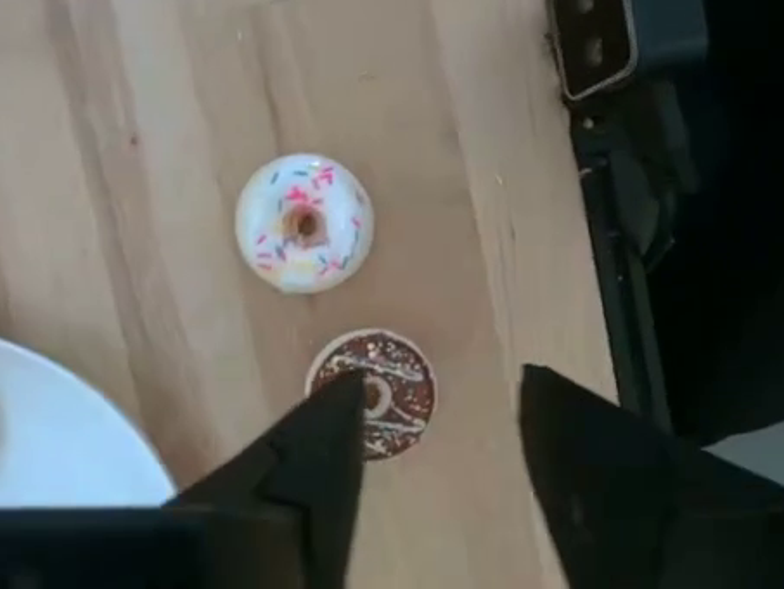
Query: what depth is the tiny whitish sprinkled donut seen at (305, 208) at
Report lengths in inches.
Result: 7.8 inches
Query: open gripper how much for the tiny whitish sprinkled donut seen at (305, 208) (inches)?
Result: 1.9 inches
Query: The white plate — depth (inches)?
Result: 8.1 inches
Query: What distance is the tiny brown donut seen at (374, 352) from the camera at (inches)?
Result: 8.0 inches
